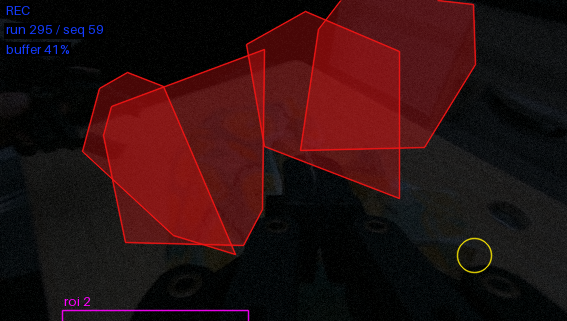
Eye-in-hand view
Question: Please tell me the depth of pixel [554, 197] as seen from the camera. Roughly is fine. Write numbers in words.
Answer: One hundred eighteen centimetres

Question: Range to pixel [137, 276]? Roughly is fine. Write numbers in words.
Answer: Thirty-two centimetres

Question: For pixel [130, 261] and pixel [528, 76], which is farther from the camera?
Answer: Pixel [528, 76]

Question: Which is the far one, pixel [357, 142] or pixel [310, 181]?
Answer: Pixel [357, 142]

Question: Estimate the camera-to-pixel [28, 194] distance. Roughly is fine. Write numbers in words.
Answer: Forty centimetres

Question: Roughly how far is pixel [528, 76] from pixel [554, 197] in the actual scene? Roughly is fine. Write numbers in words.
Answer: Fifty centimetres

